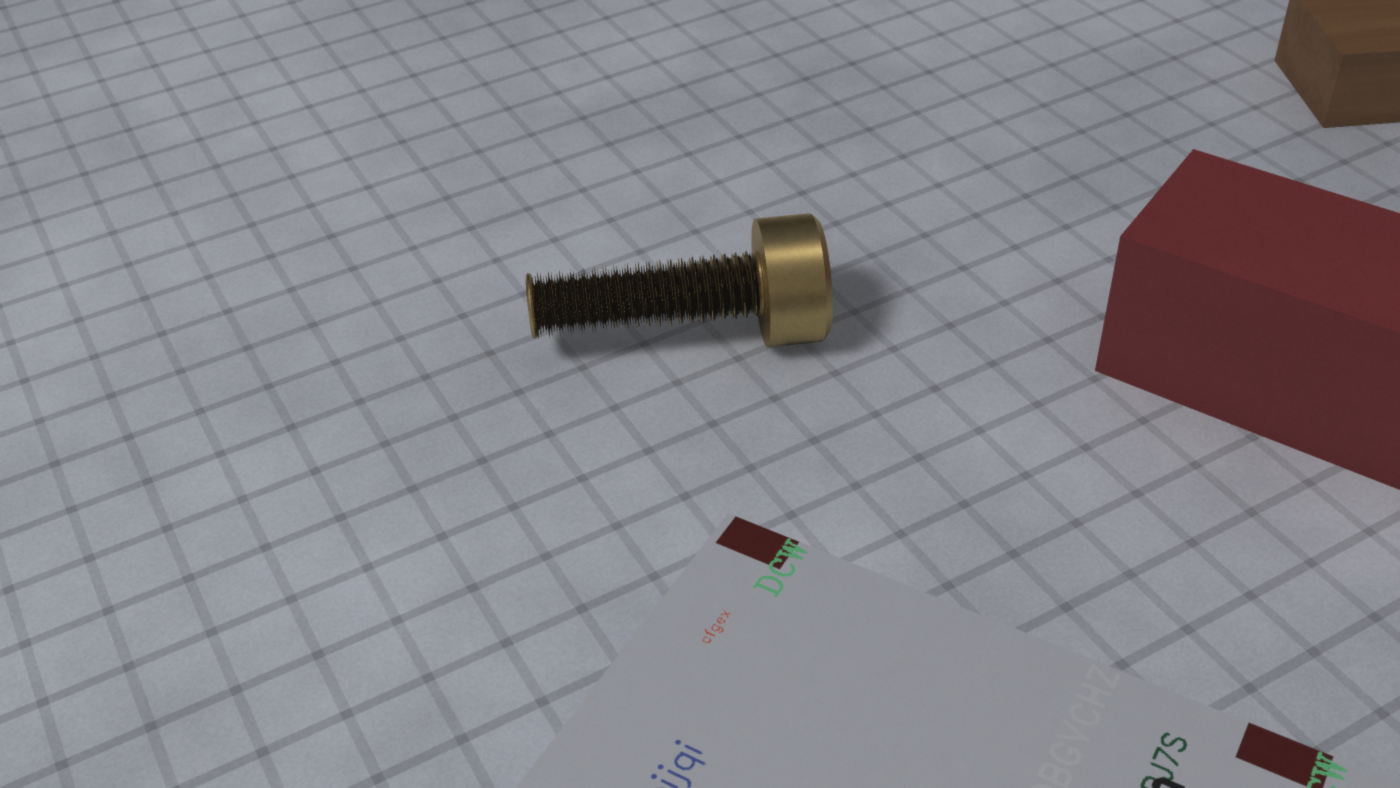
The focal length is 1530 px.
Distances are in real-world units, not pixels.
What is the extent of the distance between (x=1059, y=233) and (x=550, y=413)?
0.143 meters

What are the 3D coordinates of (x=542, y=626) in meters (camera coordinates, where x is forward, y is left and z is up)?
(0.304, 0.031, -0.046)

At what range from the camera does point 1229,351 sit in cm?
33.0

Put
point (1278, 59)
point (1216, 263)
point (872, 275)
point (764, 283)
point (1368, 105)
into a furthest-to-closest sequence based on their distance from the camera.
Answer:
1. point (1278, 59)
2. point (1368, 105)
3. point (872, 275)
4. point (764, 283)
5. point (1216, 263)

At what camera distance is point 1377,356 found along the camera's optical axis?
1.013ft

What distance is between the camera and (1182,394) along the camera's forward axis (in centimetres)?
34.4

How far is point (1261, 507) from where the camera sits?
32.2cm

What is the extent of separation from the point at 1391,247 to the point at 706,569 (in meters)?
0.164

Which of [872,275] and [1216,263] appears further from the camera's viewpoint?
[872,275]

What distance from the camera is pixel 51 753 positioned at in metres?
0.285

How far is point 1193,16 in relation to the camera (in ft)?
1.566

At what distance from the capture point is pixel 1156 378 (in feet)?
1.134

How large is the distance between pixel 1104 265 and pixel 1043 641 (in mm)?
146

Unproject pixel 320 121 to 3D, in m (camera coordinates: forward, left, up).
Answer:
(0.447, 0.111, 0.080)

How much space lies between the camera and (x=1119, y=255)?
1.090 ft

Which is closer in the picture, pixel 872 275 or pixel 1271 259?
pixel 1271 259

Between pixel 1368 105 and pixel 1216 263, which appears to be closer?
pixel 1216 263

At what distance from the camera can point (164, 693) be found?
0.294 m

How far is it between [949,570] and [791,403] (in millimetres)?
60

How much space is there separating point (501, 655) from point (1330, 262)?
0.622 ft

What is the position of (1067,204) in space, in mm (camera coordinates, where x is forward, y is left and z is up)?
(405, -97, 50)

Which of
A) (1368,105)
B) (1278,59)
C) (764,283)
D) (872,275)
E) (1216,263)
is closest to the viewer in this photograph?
(1216,263)
